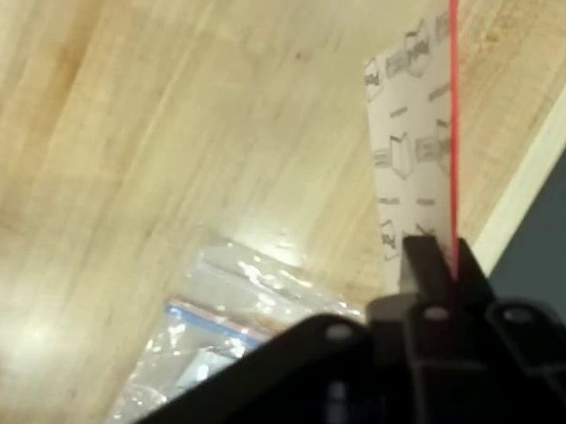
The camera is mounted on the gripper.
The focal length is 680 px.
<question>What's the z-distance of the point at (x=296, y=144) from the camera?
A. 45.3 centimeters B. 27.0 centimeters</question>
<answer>B</answer>
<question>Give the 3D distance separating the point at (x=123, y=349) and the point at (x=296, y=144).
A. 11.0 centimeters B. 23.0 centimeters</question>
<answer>A</answer>
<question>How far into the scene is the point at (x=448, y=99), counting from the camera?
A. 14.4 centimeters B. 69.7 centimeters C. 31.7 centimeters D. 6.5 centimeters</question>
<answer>A</answer>
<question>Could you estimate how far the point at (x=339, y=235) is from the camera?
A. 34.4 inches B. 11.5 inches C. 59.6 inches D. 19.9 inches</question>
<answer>B</answer>
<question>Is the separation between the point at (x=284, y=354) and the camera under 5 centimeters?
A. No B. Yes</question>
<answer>A</answer>
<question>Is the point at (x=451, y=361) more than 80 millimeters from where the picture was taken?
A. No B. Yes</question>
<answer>B</answer>
